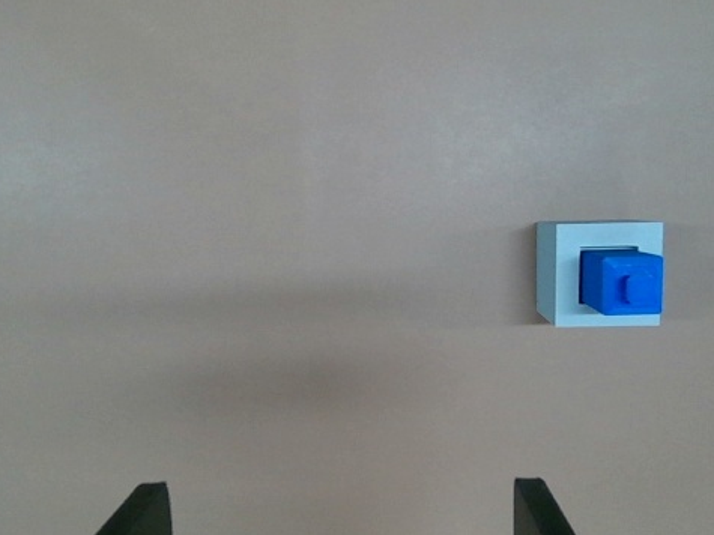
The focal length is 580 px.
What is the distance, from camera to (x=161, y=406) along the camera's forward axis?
0.620 meters

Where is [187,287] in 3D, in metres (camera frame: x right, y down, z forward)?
(-0.174, 0.021, 0.604)

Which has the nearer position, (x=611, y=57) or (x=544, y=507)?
(x=544, y=507)

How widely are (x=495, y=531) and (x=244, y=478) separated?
0.274 m

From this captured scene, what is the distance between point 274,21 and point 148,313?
32.0cm

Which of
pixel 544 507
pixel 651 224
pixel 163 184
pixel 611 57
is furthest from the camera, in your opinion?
pixel 163 184

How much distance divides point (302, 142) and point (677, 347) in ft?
1.405

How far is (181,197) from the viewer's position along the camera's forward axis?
1.950 ft

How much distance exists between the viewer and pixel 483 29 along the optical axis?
54.9cm

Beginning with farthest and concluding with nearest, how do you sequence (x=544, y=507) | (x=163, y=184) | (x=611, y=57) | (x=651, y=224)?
1. (x=163, y=184)
2. (x=611, y=57)
3. (x=651, y=224)
4. (x=544, y=507)

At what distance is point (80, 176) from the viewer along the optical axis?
601 mm

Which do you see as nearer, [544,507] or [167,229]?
[544,507]

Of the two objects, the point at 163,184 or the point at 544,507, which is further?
the point at 163,184

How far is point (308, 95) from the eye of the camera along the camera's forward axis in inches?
22.51

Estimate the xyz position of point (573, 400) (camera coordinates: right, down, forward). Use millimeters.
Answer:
(222, 137, 581)

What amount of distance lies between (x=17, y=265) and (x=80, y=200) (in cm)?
9.9

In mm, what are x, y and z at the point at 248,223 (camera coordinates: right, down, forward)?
(-109, -45, 592)

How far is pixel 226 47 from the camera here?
0.573 meters

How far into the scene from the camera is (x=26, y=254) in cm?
61.5

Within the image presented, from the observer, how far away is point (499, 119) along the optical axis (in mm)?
558

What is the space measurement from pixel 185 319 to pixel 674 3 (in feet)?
1.866

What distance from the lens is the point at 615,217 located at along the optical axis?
0.558 meters

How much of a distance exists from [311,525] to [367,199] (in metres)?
0.354
